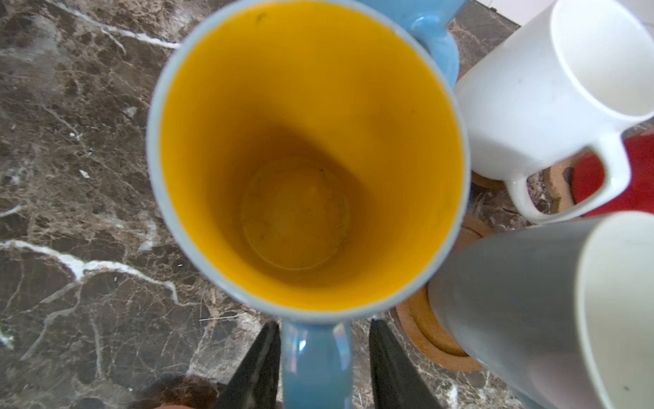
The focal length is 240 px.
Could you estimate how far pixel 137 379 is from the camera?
0.460ft

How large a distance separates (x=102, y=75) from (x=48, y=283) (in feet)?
0.45

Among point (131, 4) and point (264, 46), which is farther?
point (131, 4)

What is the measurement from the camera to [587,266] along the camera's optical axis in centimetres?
8.4

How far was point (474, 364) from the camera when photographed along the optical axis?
17.3 cm

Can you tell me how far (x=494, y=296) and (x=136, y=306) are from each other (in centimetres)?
20.4

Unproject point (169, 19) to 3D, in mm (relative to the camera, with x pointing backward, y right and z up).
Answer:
(-189, -128, 141)

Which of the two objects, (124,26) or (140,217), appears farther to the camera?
(124,26)

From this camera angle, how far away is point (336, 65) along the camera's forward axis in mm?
79

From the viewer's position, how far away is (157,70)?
179mm

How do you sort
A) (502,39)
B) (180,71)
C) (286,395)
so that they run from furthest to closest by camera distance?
1. (502,39)
2. (286,395)
3. (180,71)

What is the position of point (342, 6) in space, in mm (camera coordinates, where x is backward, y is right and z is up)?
(-63, 4, 50)

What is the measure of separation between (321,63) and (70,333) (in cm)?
19.9

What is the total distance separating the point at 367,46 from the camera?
70 mm

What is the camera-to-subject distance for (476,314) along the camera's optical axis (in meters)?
0.12

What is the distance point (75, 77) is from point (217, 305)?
0.601ft

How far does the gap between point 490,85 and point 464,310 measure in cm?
13.8

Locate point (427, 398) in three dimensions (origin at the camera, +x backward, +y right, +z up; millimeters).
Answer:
(-60, 25, -45)

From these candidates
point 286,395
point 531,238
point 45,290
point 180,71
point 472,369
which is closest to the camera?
point 180,71

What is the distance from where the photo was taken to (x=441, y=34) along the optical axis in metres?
0.12

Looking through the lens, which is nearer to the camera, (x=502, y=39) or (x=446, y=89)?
(x=446, y=89)

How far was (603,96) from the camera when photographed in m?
0.16

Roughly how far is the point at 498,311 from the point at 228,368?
6.16 inches
